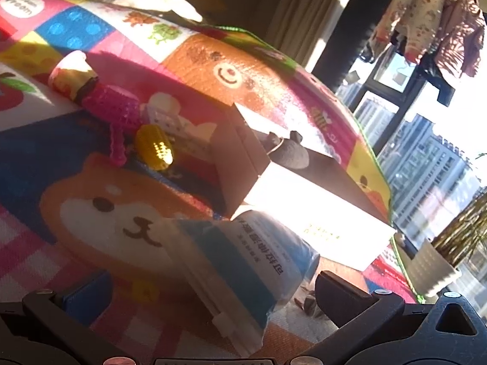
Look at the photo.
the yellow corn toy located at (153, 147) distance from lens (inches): 11.3
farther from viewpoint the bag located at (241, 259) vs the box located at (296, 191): box
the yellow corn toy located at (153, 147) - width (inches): 1.3
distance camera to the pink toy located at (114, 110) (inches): 12.9
